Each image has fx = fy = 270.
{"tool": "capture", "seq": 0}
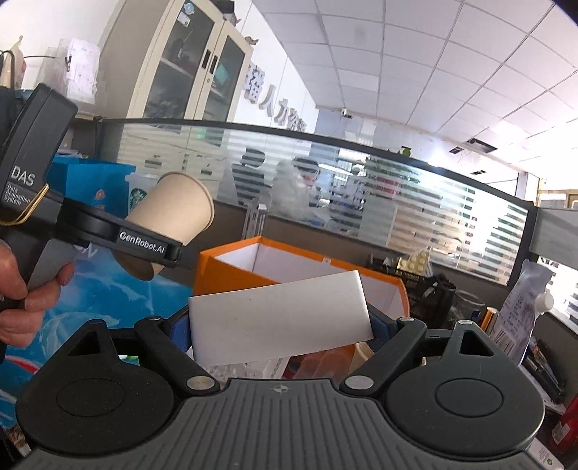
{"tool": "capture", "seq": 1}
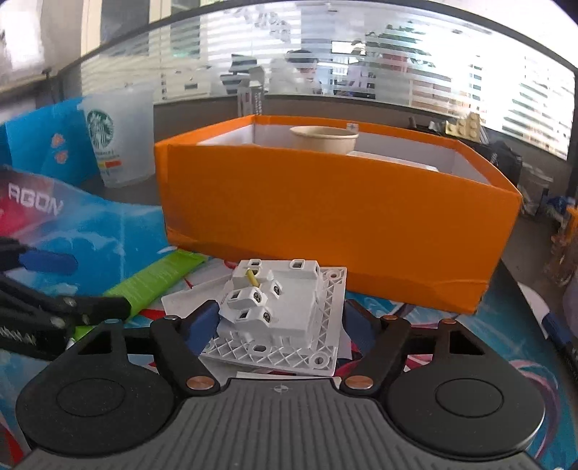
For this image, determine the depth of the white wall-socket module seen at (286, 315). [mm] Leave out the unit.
119
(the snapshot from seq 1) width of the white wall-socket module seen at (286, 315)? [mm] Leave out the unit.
60
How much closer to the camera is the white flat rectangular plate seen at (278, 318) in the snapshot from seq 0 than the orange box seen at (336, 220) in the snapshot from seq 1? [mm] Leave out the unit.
65
